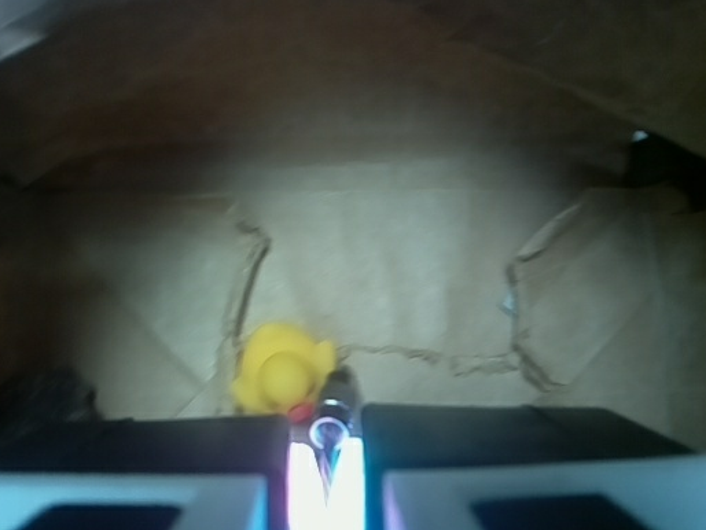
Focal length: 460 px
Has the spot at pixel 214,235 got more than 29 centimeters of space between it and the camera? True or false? False.
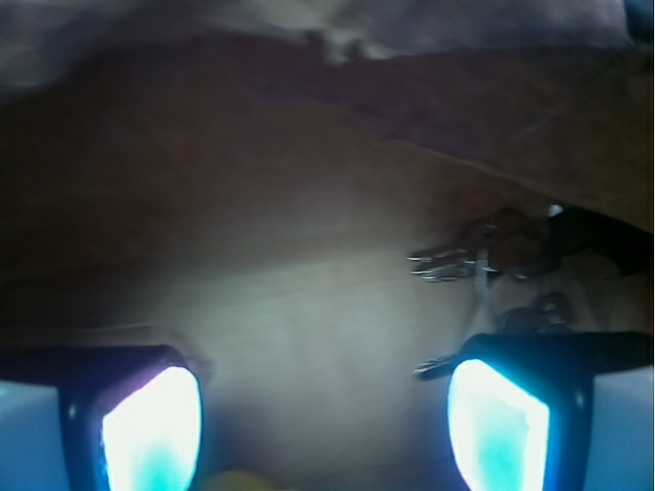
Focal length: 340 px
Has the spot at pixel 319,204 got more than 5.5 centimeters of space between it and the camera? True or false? True.
